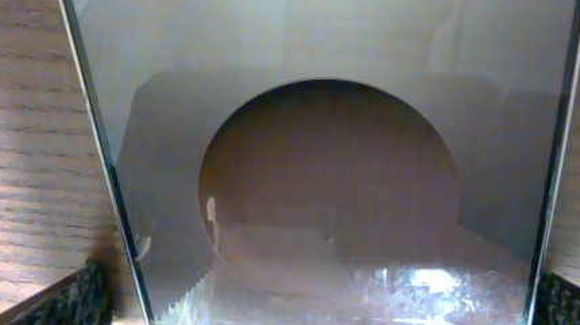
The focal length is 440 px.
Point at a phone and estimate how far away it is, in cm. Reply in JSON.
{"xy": [327, 42], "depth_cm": 6.7}
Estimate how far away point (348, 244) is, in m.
0.083
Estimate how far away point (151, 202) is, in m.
0.081
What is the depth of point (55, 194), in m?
0.087
